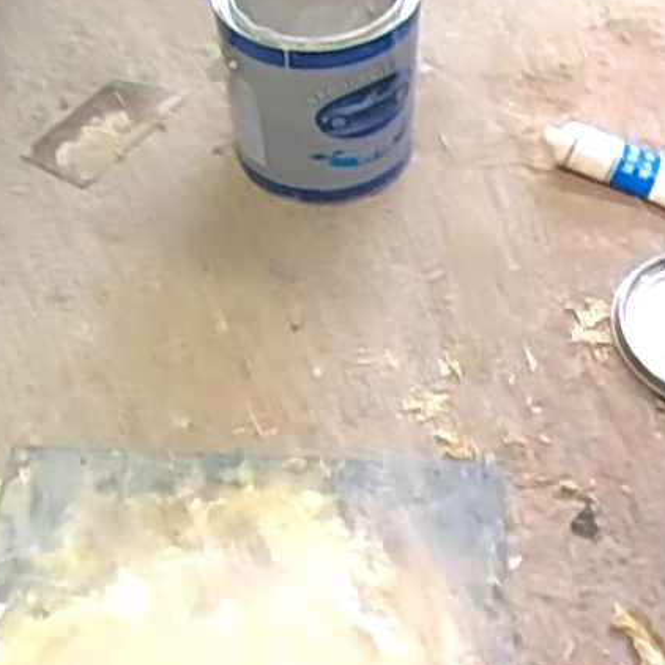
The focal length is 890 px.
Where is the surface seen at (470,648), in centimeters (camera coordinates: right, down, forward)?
(8.1, 18.6, 52.5)

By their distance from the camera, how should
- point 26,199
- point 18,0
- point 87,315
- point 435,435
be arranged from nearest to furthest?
point 435,435, point 87,315, point 26,199, point 18,0

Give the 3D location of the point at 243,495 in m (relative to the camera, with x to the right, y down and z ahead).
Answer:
(-0.058, 0.106, 0.578)

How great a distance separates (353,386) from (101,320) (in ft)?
0.654

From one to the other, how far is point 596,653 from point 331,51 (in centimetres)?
42.5

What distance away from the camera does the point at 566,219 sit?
0.732m

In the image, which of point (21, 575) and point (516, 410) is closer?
point (21, 575)

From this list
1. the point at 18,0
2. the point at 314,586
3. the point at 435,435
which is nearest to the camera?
the point at 314,586

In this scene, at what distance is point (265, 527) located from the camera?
0.565 m

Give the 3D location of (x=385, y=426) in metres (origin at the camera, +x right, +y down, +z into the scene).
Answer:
(0.037, 0.065, 0.620)

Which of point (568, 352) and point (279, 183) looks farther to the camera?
point (279, 183)

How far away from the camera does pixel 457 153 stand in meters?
0.771

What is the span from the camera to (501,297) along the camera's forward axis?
0.685 m

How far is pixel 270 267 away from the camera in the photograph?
70.3 centimetres

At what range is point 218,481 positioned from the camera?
582mm

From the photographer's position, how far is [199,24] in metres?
0.883

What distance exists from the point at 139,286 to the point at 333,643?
31.5cm

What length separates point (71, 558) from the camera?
55.5 centimetres

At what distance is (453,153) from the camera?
2.526 feet

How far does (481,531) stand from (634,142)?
382mm

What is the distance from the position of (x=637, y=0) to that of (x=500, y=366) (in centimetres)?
48.4

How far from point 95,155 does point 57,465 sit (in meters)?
0.308

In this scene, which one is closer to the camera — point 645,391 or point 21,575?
point 21,575
